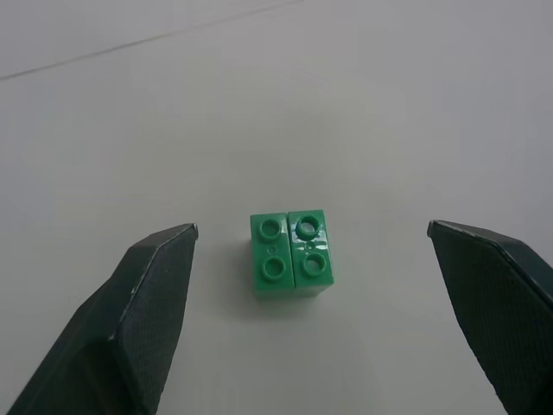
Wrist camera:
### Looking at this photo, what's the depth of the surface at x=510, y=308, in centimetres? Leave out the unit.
6.7

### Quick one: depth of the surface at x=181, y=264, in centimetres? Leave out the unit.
8.8

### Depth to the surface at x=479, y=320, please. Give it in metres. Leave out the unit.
0.076

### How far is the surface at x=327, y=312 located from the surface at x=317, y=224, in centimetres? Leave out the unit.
4.3

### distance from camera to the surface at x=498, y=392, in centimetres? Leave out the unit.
7.0

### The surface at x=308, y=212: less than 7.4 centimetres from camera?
No

